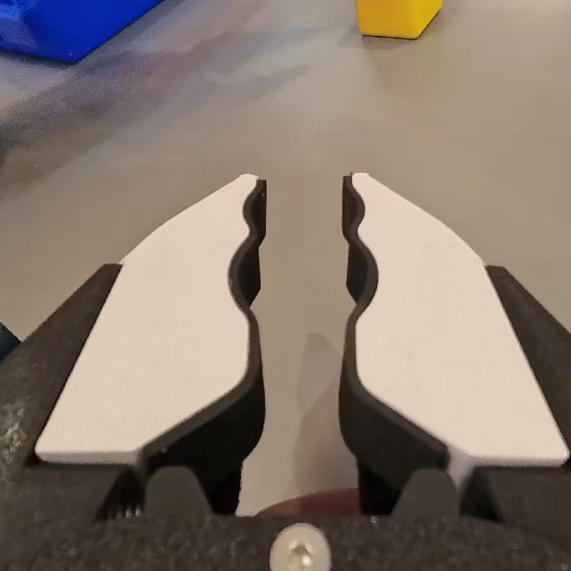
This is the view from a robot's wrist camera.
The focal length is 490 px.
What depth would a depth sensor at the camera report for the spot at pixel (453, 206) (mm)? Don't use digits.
two hundred three millimetres
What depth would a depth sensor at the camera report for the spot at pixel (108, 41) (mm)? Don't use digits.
four hundred millimetres
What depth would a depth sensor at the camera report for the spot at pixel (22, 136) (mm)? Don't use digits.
three hundred forty millimetres
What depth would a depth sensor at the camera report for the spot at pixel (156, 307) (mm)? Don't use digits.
eighty-six millimetres
